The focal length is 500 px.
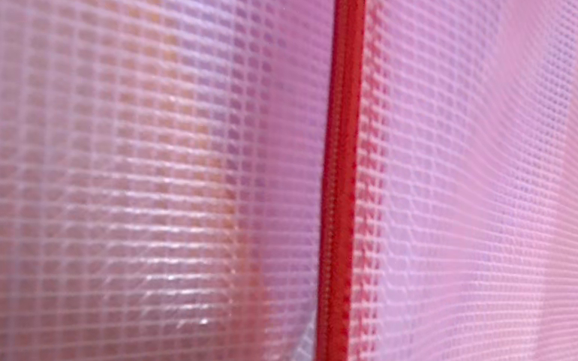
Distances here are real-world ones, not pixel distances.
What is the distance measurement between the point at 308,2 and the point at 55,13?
4.6 cm

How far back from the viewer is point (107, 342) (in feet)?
0.30

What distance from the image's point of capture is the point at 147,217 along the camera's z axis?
0.09 meters

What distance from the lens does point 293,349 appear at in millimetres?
114

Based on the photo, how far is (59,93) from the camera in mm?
84

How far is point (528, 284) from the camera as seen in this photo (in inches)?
5.81

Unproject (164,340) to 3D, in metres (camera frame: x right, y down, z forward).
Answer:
(-0.024, 0.030, 0.098)

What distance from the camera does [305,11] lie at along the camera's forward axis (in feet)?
0.34

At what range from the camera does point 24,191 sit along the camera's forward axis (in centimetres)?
8.2

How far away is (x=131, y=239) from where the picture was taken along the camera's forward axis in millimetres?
92

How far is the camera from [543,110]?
0.15 metres

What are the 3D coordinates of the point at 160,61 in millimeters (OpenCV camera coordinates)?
(-22, -19, 93)

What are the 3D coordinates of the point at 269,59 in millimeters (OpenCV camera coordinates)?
(-3, -22, 103)
